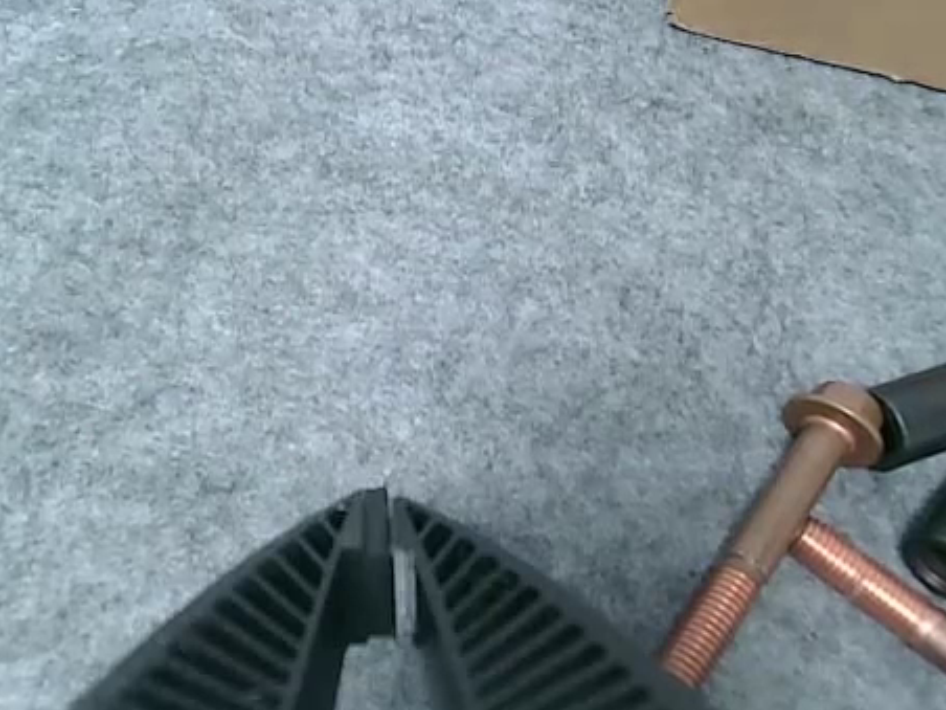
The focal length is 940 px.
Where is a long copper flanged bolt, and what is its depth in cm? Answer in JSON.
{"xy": [834, 424], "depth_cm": 19.3}
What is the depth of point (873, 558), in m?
0.197
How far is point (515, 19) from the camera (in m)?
0.250
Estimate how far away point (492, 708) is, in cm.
9.1
